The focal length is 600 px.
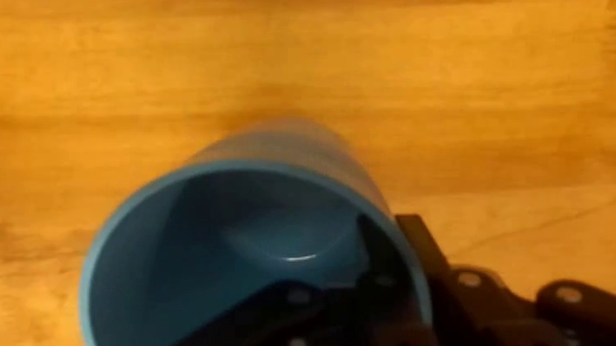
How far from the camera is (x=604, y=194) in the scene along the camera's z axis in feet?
0.872

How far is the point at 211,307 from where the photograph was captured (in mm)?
184

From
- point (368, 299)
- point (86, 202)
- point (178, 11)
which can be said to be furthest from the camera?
point (86, 202)

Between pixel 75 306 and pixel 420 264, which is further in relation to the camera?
pixel 75 306

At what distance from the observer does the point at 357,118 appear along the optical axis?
240 mm

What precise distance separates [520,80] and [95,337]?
18.7cm

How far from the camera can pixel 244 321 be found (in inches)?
4.30

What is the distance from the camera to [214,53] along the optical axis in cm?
22.4

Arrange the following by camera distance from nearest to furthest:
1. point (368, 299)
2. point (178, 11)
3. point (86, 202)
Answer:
point (368, 299)
point (178, 11)
point (86, 202)

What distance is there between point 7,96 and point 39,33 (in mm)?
28

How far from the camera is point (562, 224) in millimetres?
269

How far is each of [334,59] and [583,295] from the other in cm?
13.6

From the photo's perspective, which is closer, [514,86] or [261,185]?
[261,185]

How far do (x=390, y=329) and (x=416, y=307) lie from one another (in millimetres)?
19

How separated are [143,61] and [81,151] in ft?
0.144

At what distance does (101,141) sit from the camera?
23.1cm

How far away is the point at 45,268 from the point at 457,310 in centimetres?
19.1

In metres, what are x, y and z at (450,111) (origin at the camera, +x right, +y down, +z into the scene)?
(0.057, -0.024, 0.244)

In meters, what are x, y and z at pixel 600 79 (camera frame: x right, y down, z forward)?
(0.116, -0.037, 0.246)

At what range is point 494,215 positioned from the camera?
0.263 m

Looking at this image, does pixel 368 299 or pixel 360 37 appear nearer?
pixel 368 299

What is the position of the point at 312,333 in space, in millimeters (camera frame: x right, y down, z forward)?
(1, 31, 115)

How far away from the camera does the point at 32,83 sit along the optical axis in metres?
0.220
